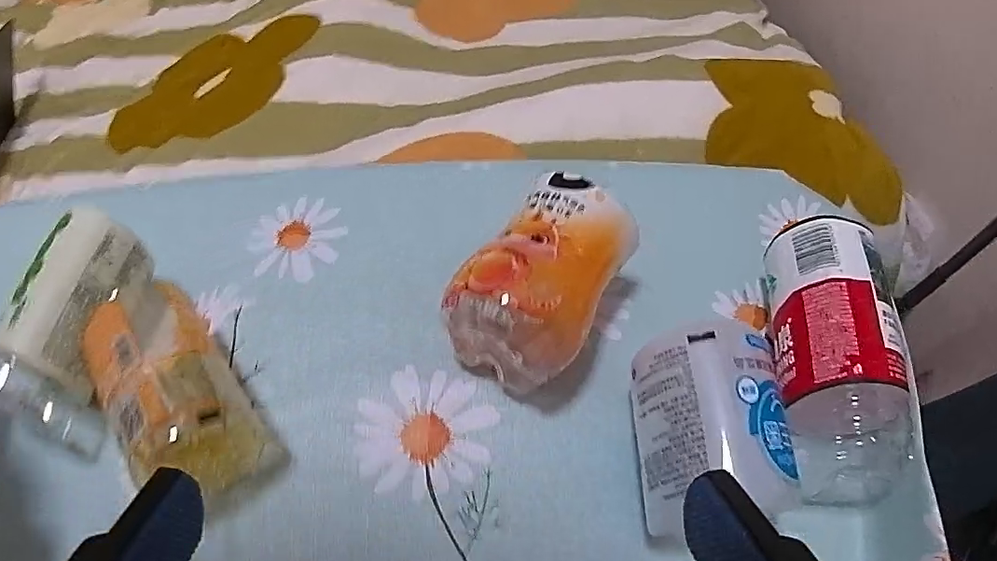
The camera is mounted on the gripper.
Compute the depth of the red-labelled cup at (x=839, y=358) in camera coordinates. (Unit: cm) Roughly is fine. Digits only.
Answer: 19
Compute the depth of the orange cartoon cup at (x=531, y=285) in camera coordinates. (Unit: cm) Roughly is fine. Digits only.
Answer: 21
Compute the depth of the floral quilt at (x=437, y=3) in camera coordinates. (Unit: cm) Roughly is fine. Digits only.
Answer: 72
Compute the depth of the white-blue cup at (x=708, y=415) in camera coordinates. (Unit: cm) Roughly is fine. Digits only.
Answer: 19
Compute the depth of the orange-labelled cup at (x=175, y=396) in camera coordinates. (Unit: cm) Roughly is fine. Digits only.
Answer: 20
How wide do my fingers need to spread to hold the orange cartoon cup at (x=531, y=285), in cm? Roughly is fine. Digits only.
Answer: 5
